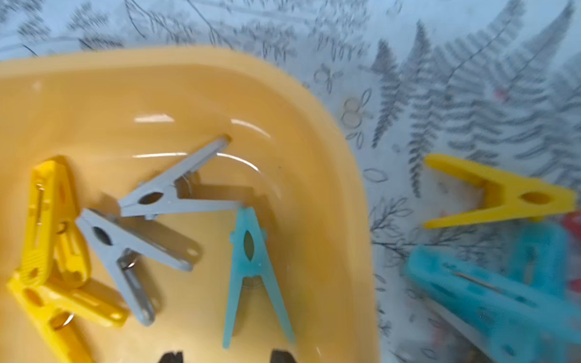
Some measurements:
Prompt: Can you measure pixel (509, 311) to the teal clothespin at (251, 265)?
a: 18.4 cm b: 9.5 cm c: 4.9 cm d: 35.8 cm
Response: b

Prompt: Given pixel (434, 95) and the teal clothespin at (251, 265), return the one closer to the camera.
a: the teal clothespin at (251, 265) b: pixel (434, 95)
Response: a

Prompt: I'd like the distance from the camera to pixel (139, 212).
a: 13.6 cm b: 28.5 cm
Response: a

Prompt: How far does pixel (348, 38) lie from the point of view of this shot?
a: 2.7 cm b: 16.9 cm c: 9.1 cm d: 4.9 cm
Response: b

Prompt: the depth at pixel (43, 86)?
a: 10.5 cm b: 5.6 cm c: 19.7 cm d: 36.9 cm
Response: a

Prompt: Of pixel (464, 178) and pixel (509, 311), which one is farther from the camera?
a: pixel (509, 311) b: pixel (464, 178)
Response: b

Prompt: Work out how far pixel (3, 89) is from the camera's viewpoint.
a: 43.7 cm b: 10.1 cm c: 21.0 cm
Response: b

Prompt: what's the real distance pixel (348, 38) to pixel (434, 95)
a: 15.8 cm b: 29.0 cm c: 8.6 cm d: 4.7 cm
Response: d

